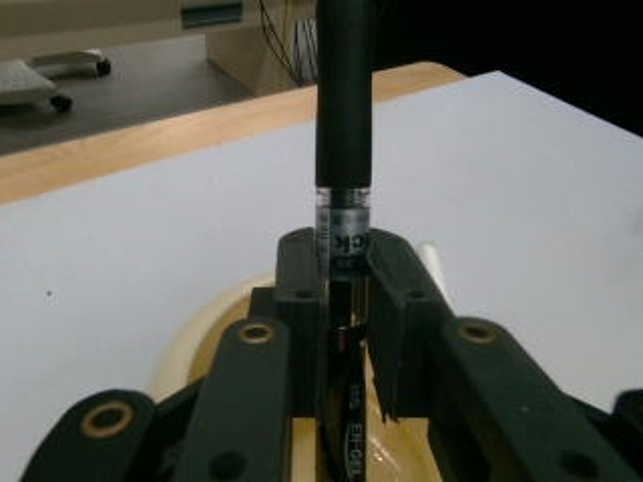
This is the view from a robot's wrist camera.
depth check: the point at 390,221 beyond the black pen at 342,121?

Yes.

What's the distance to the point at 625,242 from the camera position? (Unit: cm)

33.9

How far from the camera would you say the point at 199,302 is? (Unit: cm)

24.5

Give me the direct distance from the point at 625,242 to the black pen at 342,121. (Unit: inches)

13.3

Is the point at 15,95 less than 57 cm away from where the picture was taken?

No.

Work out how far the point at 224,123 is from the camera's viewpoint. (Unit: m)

0.432

